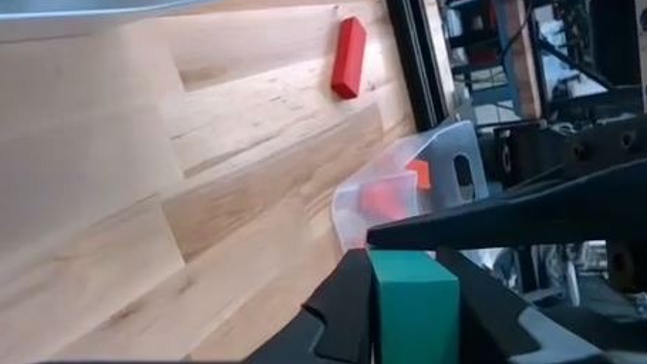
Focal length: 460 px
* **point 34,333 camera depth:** 20 cm
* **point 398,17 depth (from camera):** 53 cm
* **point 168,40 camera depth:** 27 cm
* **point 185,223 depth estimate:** 27 cm
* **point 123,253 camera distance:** 24 cm
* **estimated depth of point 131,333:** 24 cm
